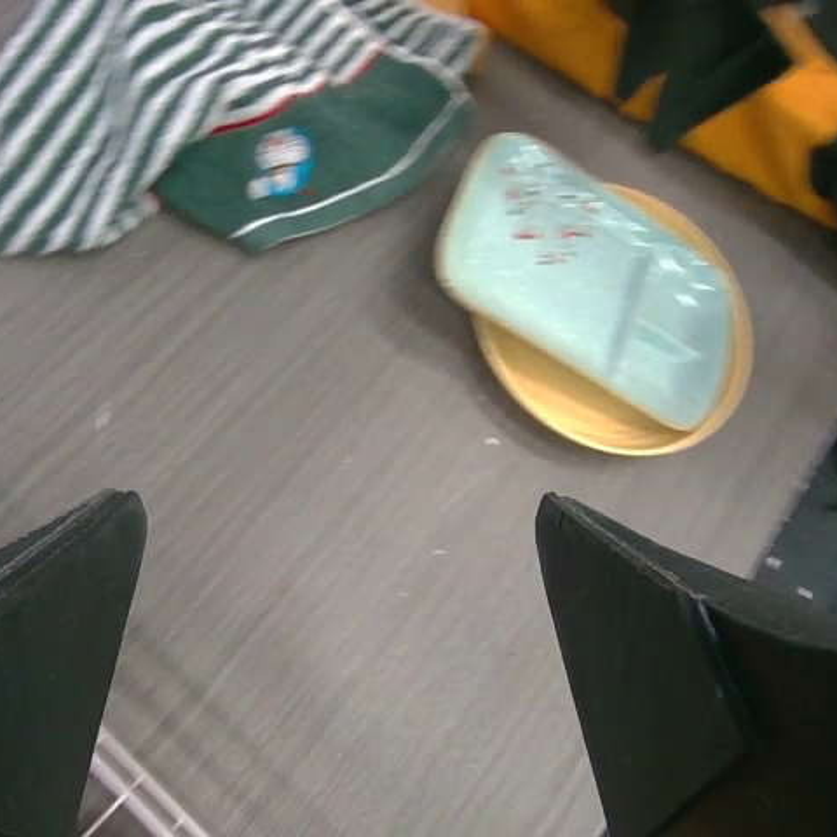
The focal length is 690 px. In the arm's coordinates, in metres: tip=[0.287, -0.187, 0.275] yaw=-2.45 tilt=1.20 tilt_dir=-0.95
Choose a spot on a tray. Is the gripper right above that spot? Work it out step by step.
Tray: pixel (597, 297)
Spot straight below the gripper: (266, 595)
Offset right in the picture ≈ 0.210 m
Offset up in the picture ≈ 0.192 m
Picture right, in the arm's axes = (cos(yaw), sin(yaw)) = (cos(-2.45), sin(-2.45)) = (-0.770, -0.638)
Picture up, in the arm's axes = (-sin(yaw), cos(yaw)) = (0.638, -0.770)
Move = offset right × picture right + offset up × picture up = 0.210 × (-0.770, -0.638) + 0.192 × (0.638, -0.770) = (-0.039, -0.282) m
Target = tip + move = (0.287, -0.187) + (-0.039, -0.282) = (0.248, -0.469) m
Distance to move = √((-0.039)² + (-0.282)²) = 0.285 m
Lined up (within 0.02 m)? 0.285 ≥ 0.02, so no
